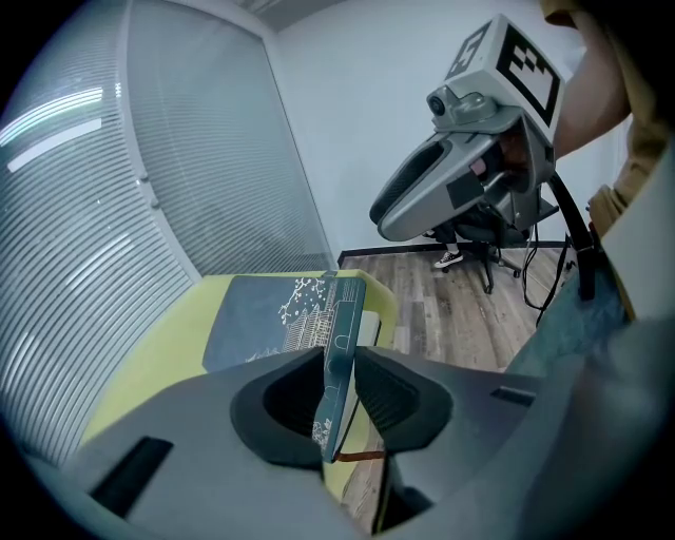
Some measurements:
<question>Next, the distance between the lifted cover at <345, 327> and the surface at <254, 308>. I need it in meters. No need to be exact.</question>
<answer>~0.09 m</answer>
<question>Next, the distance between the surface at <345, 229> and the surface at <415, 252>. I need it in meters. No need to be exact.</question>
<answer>~0.75 m</answer>
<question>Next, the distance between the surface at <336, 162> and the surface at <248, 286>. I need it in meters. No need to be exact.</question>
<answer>~1.30 m</answer>
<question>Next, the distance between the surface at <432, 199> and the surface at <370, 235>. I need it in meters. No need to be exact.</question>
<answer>~1.47 m</answer>
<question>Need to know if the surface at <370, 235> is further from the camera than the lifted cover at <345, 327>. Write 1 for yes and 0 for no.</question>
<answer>1</answer>
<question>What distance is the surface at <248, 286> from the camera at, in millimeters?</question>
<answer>~160 mm</answer>
